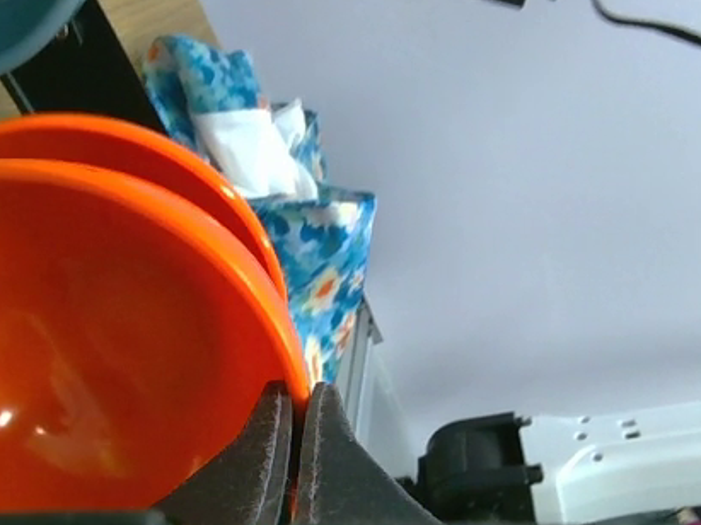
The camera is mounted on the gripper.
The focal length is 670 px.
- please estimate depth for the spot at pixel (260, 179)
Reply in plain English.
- Looking through the camera, the spot at pixel (260, 179) is about 17 in away.
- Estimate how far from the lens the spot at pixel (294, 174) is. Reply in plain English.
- From the lens, the spot at pixel (294, 174) is about 18 in away.
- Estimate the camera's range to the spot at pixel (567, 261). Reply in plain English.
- From where the picture was taken, the spot at pixel (567, 261) is about 27 in away.
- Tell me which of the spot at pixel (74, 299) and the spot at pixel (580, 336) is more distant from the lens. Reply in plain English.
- When the spot at pixel (74, 299) and the spot at pixel (580, 336) are compared by camera distance, the farther is the spot at pixel (580, 336).
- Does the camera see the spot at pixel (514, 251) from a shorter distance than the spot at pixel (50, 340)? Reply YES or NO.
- NO
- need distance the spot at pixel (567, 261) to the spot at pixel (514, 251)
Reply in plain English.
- The spot at pixel (514, 251) lies at a distance from the spot at pixel (567, 261) of about 2 in.
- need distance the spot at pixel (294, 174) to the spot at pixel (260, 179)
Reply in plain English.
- As the crow flies, the spot at pixel (294, 174) to the spot at pixel (260, 179) is 1 in.
